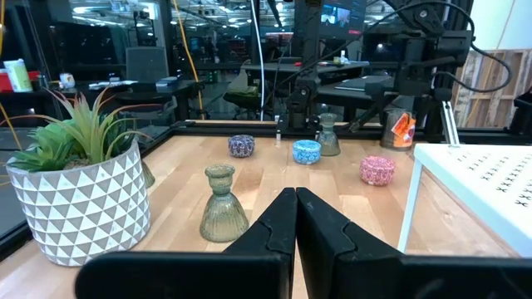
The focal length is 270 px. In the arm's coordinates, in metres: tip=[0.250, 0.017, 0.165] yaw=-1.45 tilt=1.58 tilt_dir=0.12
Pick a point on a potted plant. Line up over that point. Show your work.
Potted plant: pixel (79, 191)
Going straight down, the gripper lands: below the picture
Offset right in the picture ≈ -0.214 m
Offset up in the picture ≈ 0.158 m
Picture right, in the arm's axes = (cos(yaw), sin(yaw)) = (cos(-1.45), sin(-1.45)) = (0.121, -0.993)
Picture up, in the arm's axes = (-sin(yaw), cos(yaw)) = (0.993, 0.121)
Move = offset right · picture right + offset up · picture up = -0.214 · (0.121, -0.993) + 0.158 · (0.993, 0.121) = (0.131, 0.232) m
Target = tip + move = (0.250, 0.017) + (0.131, 0.232) = (0.381, 0.249) m
Length of the move = √(0.131² + 0.232²) = 0.266 m
Lined up to begin with (within 0.02 m)? 0.266 ≥ 0.02, so no
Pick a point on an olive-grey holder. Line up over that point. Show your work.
Olive-grey holder: pixel (223, 203)
Going straight down, the gripper lands: below the picture
Offset right in the picture ≈ -0.070 m
Offset up in the picture ≈ 0.215 m
Picture right, in the arm's axes = (cos(yaw), sin(yaw)) = (cos(-1.45), sin(-1.45)) = (0.121, -0.993)
Picture up, in the arm's axes = (-sin(yaw), cos(yaw)) = (0.993, 0.121)
Move = offset right · picture right + offset up · picture up = -0.070 · (0.121, -0.993) + 0.215 · (0.993, 0.121) = (0.205, 0.096) m
Target = tip + move = (0.250, 0.017) + (0.205, 0.096) = (0.455, 0.113) m
Length of the move = √(0.205² + 0.096²) = 0.226 m
Lined up to begin with (within 0.02 m)? 0.226 ≥ 0.02, so no
